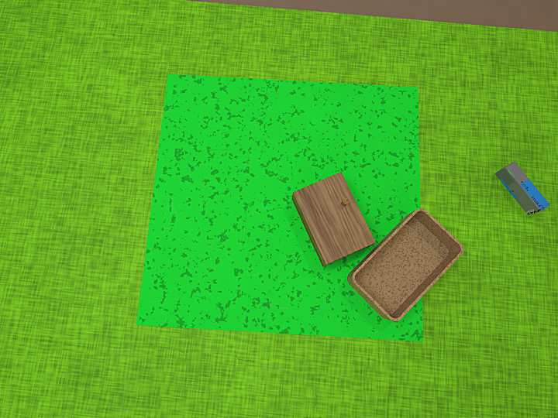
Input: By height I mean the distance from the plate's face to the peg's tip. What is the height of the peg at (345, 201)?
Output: 1.1cm.
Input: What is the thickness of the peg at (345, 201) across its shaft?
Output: 0.6cm.
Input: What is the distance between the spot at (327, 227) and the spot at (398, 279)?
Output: 10.0cm.
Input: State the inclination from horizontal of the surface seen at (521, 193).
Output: 89 deg.
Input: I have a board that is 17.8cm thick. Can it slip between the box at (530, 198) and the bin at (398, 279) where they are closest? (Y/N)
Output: N.
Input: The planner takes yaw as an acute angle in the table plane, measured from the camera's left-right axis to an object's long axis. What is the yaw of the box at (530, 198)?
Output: 57 deg.
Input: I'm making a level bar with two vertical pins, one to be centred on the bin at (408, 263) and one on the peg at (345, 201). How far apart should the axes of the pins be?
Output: 8.9cm.
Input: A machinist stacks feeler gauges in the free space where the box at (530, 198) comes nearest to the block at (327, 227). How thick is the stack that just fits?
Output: 17.2cm.
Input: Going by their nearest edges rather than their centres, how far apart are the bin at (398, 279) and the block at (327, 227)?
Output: 0.5cm.
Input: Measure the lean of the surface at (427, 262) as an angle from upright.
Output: 90 deg.
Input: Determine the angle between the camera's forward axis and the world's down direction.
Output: 12 deg.
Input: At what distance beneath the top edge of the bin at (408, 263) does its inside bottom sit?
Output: 2.9cm.
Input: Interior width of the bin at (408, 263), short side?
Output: 5.9cm.
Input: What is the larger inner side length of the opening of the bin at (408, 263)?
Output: 10.4cm.
